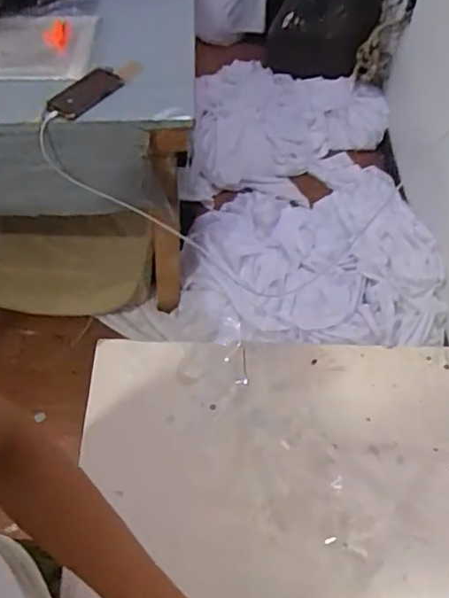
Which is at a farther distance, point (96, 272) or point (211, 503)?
point (96, 272)

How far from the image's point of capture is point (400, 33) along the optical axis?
2140 mm

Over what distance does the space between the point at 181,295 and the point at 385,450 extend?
1122 millimetres

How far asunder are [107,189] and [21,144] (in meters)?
0.201

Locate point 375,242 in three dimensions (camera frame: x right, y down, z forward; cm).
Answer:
(45.5, -17.0, 180.0)

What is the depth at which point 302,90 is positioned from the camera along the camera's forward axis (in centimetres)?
248.1

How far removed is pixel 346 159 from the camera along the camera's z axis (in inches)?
89.40

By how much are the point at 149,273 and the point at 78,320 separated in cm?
25.7

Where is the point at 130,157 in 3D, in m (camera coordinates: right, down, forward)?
(-0.201, -0.302, 1.234)

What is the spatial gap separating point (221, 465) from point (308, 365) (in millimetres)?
160

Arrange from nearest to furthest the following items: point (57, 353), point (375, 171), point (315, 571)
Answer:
point (315, 571) → point (57, 353) → point (375, 171)

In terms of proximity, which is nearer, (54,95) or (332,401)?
(332,401)

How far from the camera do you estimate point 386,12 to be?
217.5 cm

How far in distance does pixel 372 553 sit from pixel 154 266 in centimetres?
123.5

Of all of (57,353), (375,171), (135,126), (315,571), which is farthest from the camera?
(375,171)

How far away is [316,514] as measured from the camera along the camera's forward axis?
0.551 meters

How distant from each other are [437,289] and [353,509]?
1239mm

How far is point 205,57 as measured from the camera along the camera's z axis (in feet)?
8.979

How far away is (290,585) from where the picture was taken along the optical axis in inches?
20.04

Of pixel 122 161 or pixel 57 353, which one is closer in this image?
pixel 122 161

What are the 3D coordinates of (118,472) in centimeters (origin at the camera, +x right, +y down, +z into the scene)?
(-10.5, 17.1, 55.5)

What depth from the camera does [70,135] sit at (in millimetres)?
1178

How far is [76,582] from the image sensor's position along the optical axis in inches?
20.09
